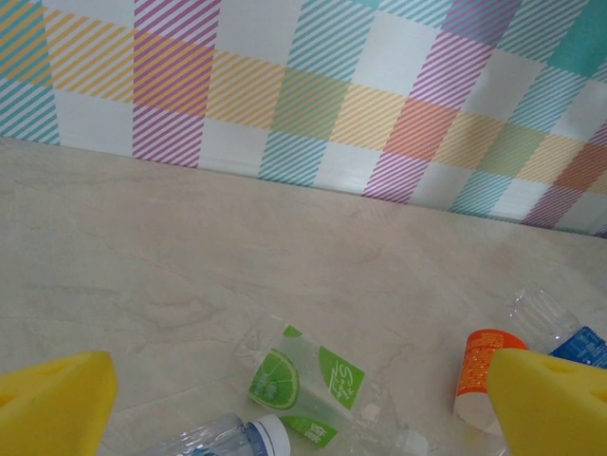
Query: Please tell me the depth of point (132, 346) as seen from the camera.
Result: Point (132, 346) has a depth from the camera of 31.3 cm.
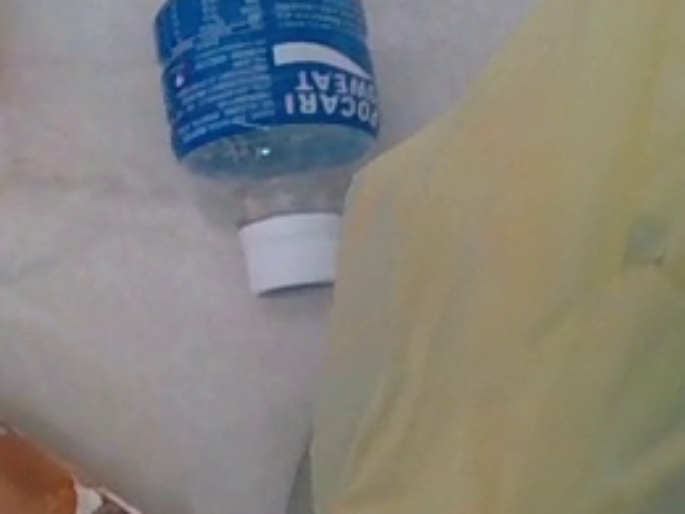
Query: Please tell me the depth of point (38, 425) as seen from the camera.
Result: Point (38, 425) has a depth from the camera of 33.9 cm.
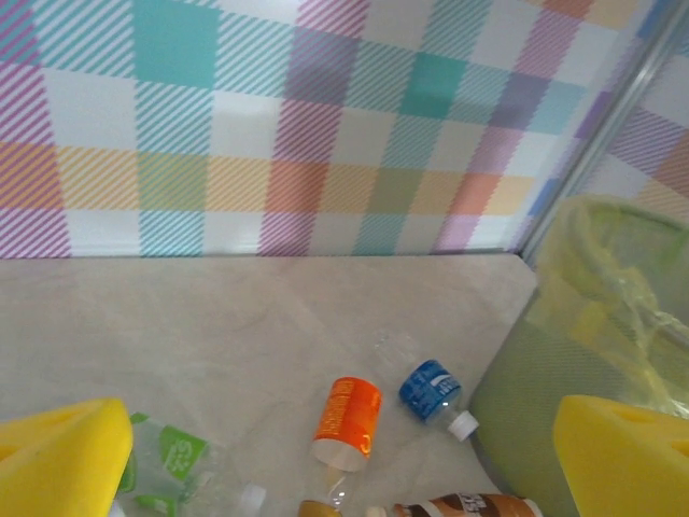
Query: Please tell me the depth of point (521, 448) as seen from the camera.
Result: Point (521, 448) has a depth from the camera of 42.1 cm.
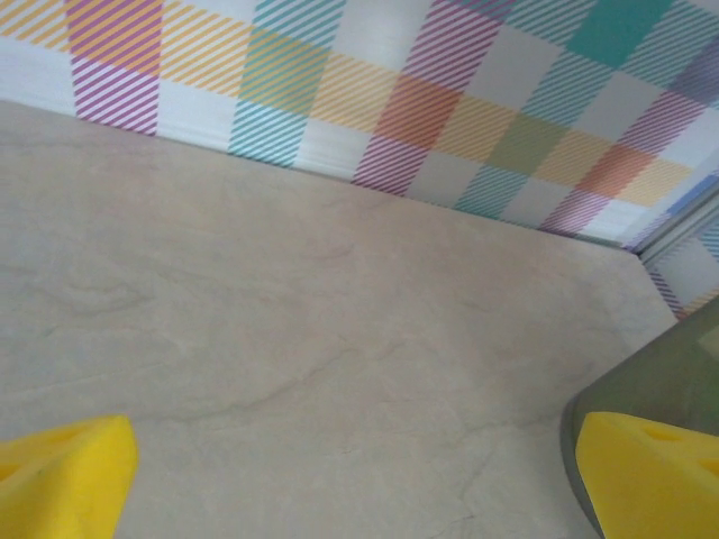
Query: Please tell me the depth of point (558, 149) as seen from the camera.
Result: Point (558, 149) has a depth from the camera of 63.5 cm.
